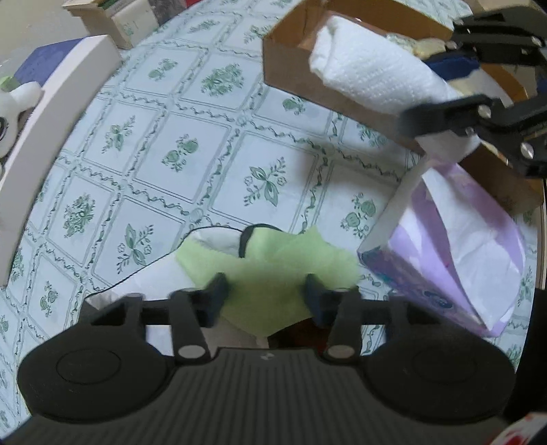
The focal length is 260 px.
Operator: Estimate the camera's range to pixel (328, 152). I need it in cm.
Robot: Roughly 22.6cm from the viewpoint.
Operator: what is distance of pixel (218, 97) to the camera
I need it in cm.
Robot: Maybe 24.4cm.
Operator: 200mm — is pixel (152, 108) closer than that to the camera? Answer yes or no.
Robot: no
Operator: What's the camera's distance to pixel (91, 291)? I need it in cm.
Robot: 19.2cm from the camera.
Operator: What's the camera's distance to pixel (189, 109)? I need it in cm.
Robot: Approximately 24.1cm.
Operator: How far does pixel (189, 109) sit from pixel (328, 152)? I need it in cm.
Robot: About 14.8cm apart.
